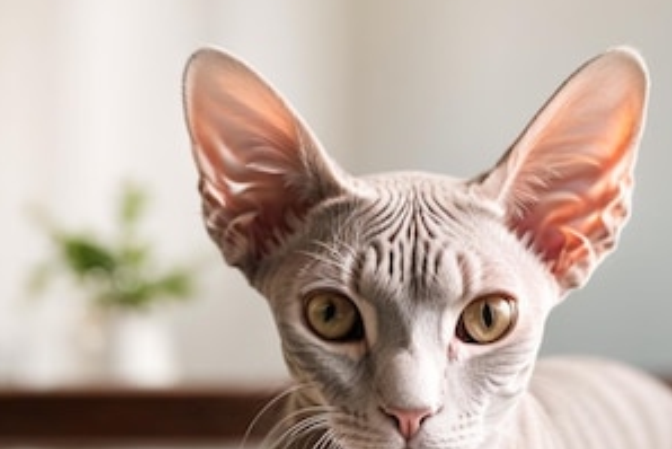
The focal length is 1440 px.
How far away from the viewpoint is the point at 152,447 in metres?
2.39

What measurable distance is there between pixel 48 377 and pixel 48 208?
35cm

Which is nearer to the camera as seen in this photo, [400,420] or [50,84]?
[400,420]

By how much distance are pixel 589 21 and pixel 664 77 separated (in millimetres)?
208

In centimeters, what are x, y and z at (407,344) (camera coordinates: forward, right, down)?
(74, 4, 6)

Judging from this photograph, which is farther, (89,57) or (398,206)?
(89,57)

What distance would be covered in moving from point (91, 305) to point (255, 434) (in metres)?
0.44

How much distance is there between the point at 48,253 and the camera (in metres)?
2.96

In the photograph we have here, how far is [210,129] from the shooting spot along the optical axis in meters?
0.81

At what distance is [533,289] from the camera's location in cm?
79

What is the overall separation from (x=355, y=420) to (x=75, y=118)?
2.35 meters

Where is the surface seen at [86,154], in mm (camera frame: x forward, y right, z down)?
(3005, -517, -145)

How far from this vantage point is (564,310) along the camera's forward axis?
10.5 ft

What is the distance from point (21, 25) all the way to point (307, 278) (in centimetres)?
236

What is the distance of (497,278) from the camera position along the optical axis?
0.76 m

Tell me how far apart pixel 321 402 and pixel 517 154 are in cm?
17

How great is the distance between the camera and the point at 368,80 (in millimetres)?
3305

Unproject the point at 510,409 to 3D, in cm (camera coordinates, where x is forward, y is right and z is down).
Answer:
(79, 10, 10)

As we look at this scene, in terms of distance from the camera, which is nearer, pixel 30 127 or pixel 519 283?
pixel 519 283

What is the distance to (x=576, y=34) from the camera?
3.25 m

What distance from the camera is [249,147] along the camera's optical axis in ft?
2.66
